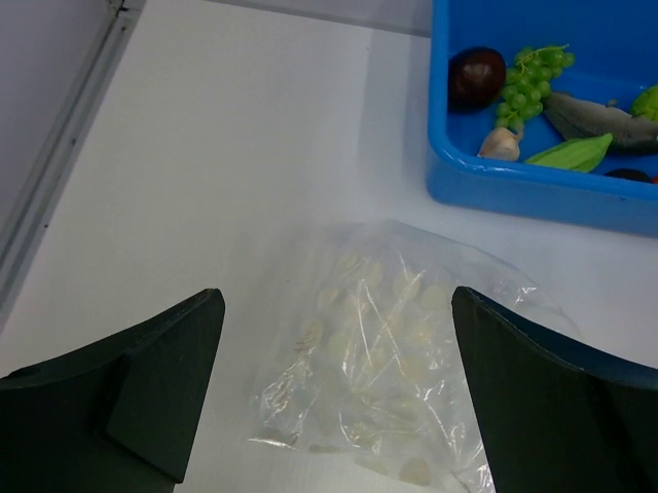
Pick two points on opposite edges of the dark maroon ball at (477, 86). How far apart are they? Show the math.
Physical span ~ 7.2 cm
Opposite edges: (477, 47), (477, 109)
Span in the image = 109 - 47 = 62 px
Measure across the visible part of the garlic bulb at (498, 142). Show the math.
Physical span ~ 3.9 cm
Opposite edges: (484, 140), (518, 146)
Span in the image = sqrt((518 - 484)**2 + (146 - 140)**2) = 35 px
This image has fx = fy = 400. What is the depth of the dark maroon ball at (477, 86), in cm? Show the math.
Depth = focal length * physical span / span in the image = 400 * 7.2 / 62 = 46.5 cm
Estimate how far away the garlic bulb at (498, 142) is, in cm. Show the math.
Depth = focal length * physical span / span in the image = 400 * 3.9 / 35 = 44.6 cm
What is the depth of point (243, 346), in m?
0.41
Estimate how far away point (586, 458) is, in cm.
7.0
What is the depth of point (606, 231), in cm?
49.1
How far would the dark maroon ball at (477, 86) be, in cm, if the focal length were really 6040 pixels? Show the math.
Depth = focal length * physical span / span in the image = 6040 * 7.2 / 62 = 701.4 cm
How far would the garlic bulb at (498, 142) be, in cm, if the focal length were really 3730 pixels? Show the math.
Depth = focal length * physical span / span in the image = 3730 * 3.9 / 35 = 415.6 cm
